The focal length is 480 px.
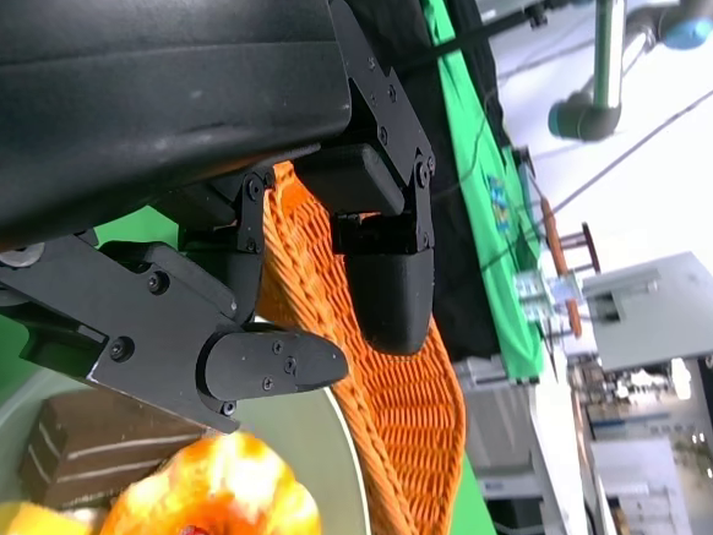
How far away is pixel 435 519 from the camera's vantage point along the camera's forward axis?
34.6 cm

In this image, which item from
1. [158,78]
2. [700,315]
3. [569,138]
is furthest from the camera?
[569,138]

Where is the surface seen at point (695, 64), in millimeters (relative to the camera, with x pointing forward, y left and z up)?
(1519, -1099, 660)

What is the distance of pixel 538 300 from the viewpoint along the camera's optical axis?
0.989 metres

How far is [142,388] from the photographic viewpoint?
0.280 feet

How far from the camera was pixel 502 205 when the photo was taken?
103.6cm

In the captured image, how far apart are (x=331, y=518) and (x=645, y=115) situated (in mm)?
1845

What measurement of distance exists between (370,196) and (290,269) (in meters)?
0.137

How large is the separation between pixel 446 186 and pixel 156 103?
0.866m

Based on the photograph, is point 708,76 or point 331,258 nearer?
point 331,258

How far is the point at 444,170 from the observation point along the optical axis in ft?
2.897

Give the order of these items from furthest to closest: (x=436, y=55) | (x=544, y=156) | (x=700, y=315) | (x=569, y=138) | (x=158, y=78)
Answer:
(x=544, y=156) → (x=569, y=138) → (x=700, y=315) → (x=436, y=55) → (x=158, y=78)

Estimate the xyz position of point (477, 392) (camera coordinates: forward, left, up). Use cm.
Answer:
(110.0, -27.7, -28.6)

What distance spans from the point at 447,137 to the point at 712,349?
32.25 inches

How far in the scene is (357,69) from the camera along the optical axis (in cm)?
11.1

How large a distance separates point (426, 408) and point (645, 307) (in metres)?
1.126

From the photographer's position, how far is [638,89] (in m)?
1.604

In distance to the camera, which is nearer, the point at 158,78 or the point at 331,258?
the point at 158,78

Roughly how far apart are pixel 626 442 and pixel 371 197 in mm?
7044

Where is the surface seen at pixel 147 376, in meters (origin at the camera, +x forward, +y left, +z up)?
(0.086, 0.037, -0.020)

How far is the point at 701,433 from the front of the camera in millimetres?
5507

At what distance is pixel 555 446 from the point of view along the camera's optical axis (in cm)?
120.4
